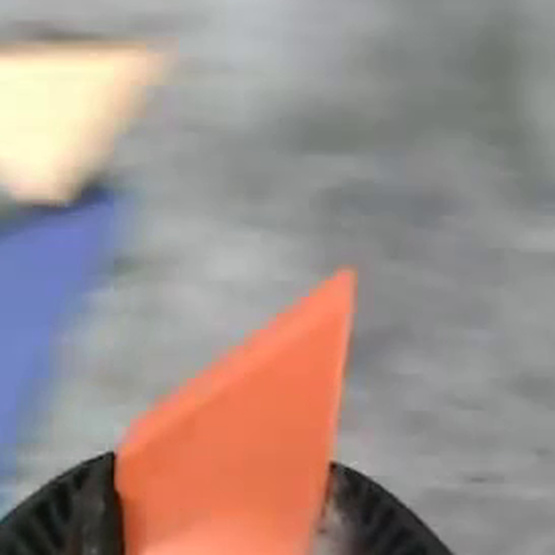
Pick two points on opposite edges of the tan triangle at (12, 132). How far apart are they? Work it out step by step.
Actual span ~ 2.4 cm
Endpoints: (9, 47), (15, 194)
Apparent span = sqrt((15 - 9)**2 + (194 - 47)**2) = 147 px
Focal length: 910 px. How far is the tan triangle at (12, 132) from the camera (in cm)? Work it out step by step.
Distance from the camera = focal length * actual span / apparent span = 910 * 2.4 / 147 = 14.9 cm
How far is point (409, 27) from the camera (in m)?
0.147
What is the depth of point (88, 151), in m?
0.155
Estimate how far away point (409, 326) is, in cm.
16.7
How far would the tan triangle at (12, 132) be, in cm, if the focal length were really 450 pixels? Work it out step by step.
Distance from the camera = focal length * actual span / apparent span = 450 * 2.4 / 147 = 7.3 cm
